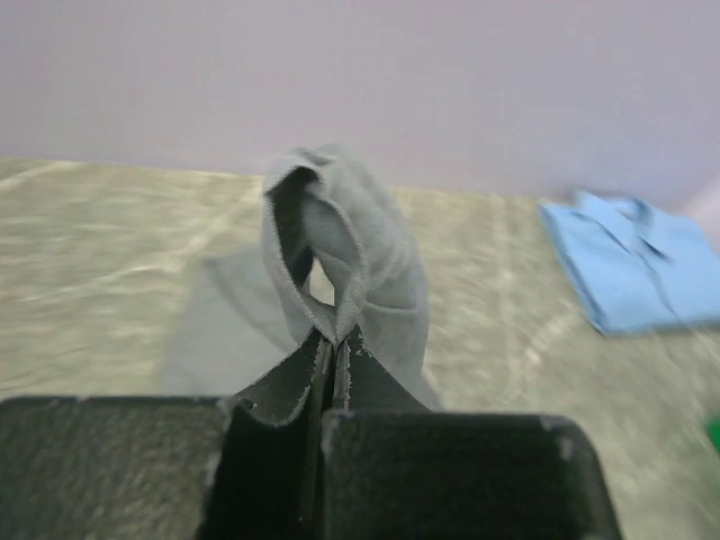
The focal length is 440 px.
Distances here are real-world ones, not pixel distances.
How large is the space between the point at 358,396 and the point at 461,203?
0.61 metres

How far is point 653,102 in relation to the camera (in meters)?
0.57

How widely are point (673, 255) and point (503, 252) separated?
0.899 feet

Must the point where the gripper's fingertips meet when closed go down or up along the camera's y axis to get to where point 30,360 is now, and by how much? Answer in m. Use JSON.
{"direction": "down", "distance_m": 0.062}

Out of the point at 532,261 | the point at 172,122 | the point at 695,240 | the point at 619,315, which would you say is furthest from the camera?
the point at 695,240

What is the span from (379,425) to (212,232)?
52.3 centimetres

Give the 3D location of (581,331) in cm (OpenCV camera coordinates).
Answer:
(28.8, 7.5, 56.6)

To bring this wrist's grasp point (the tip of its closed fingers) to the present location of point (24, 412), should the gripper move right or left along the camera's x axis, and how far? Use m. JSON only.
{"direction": "left", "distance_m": 0.020}

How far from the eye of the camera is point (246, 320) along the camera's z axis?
46.7 cm

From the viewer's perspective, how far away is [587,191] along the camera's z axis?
704 millimetres

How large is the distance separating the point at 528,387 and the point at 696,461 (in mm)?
209

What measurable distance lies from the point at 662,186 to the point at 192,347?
750 millimetres

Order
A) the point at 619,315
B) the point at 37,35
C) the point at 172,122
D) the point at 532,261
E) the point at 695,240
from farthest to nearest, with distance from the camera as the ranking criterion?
the point at 695,240, the point at 532,261, the point at 619,315, the point at 172,122, the point at 37,35

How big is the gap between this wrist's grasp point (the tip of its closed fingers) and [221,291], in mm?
360

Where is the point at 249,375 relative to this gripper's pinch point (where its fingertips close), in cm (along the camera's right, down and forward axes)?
(-10.2, 8.3, 28.5)

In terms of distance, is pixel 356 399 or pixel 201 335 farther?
pixel 201 335

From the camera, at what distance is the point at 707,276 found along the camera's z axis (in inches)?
25.52

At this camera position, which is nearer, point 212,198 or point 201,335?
point 201,335

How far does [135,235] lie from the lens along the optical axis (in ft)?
1.62

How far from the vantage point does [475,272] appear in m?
0.58

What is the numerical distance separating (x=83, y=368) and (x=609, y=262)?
0.65 m

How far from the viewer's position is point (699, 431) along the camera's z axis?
52.0cm

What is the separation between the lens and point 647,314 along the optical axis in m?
0.58

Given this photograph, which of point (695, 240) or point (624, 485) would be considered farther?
point (695, 240)

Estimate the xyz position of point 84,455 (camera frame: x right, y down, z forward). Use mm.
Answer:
(-20, 13, 31)

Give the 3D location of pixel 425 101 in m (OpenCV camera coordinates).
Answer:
(0.082, -0.207, 0.531)

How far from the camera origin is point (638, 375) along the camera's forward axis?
0.55 metres
